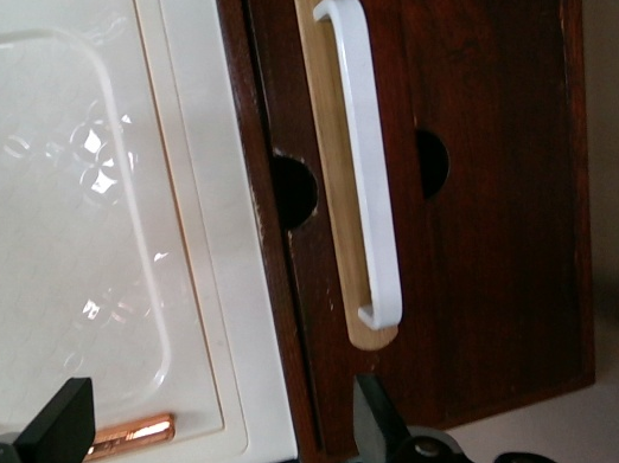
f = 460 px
lateral correction for the handle near (369, 161)	Right
fingertip plane to the handle near (369, 161)	6 centimeters
the handle near (369, 161) vertical offset from gripper line, end-effector frame	7 centimeters up
